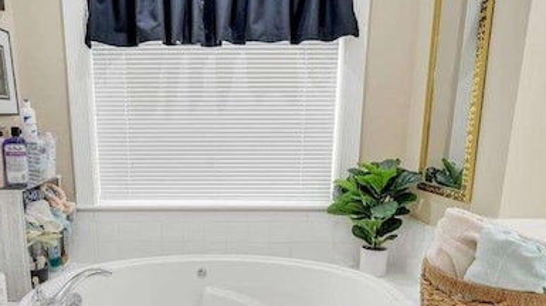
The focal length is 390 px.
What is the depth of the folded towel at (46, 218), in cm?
164.4
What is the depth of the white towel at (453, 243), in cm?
94.3
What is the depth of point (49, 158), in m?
1.681
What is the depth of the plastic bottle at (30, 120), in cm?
161.7
